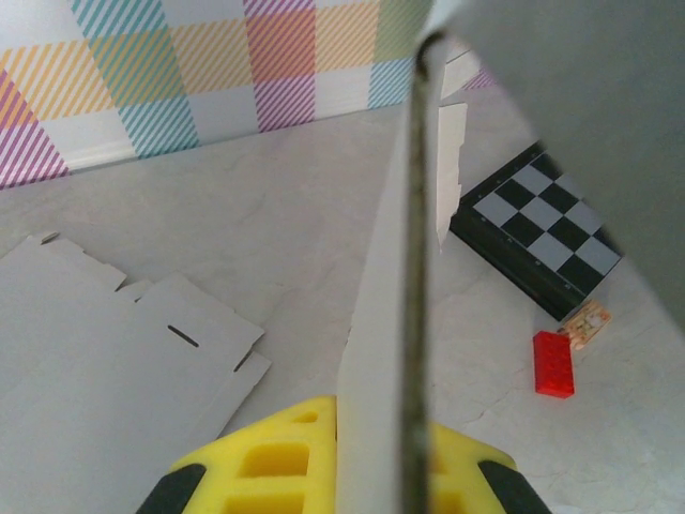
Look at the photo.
> How far does the camera sit from point <278, 217>? Give it in inches. Round it. Leave out the unit.
21
> How far does the camera sit from point <320, 433>? Give it in inches. Round it. Leave out the unit.
3
> How far does the camera sit from point <264, 411>? Give it in inches. Round it. Leave out the unit.
16
> How far does the camera sit from point <546, 166>? Give it in inches. Round it. Leave out the unit.
22
